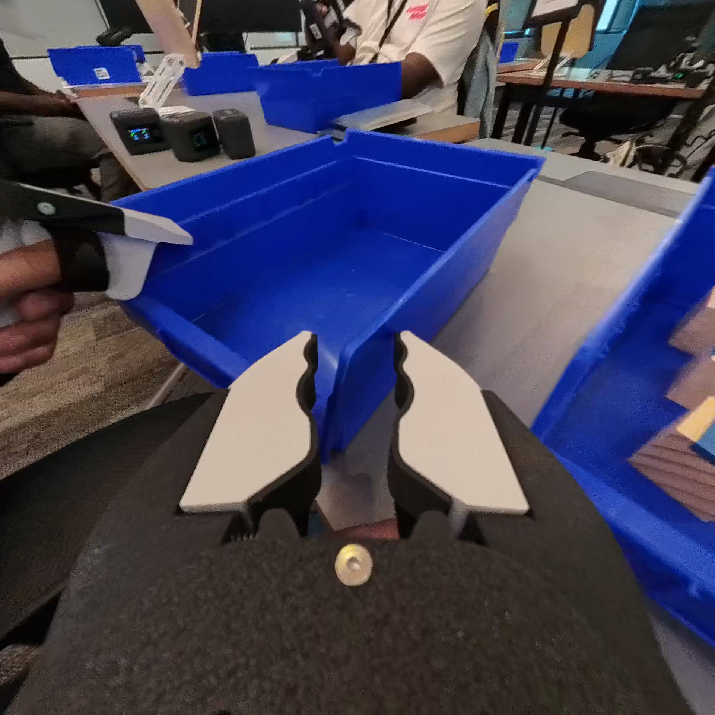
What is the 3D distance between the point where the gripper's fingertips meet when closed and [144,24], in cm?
389.5

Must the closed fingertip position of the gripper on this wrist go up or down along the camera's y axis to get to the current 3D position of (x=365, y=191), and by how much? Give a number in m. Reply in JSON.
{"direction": "up", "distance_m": 0.194}

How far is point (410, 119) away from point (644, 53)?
9.108 ft

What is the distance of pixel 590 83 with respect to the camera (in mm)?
1691

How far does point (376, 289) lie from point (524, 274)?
16.1 centimetres

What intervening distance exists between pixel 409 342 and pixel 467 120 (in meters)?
0.859

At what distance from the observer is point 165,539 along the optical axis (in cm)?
5.6

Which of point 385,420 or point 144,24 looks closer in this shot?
point 385,420

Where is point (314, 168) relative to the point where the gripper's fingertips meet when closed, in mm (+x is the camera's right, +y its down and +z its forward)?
(-45, -190, 173)

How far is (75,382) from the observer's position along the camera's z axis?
3.757 feet

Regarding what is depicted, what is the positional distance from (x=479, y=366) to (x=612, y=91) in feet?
7.912

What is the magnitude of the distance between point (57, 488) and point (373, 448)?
196mm

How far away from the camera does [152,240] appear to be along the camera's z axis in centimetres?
20.2

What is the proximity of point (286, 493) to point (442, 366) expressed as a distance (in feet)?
0.210

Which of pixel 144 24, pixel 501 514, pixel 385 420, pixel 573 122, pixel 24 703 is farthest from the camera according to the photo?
pixel 144 24

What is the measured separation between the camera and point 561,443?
0.614 feet

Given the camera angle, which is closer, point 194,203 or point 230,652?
point 230,652

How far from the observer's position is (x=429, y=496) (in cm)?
6.7

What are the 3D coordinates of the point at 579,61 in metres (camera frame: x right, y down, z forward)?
(2.693, -3.592, 3.642)

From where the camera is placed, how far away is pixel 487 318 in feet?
0.891

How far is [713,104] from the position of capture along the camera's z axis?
5.657 ft

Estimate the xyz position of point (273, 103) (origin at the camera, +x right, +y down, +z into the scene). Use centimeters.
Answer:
(-19.0, -57.5, 67.9)

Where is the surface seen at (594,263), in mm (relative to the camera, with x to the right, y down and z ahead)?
(262, -104, 332)

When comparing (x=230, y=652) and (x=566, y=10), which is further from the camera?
(x=566, y=10)

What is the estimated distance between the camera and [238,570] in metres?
0.048

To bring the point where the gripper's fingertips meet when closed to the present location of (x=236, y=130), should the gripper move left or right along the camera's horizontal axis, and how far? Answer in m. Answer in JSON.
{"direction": "left", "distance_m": 0.202}

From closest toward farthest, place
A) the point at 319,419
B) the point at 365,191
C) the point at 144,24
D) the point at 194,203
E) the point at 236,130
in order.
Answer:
1. the point at 319,419
2. the point at 194,203
3. the point at 365,191
4. the point at 236,130
5. the point at 144,24
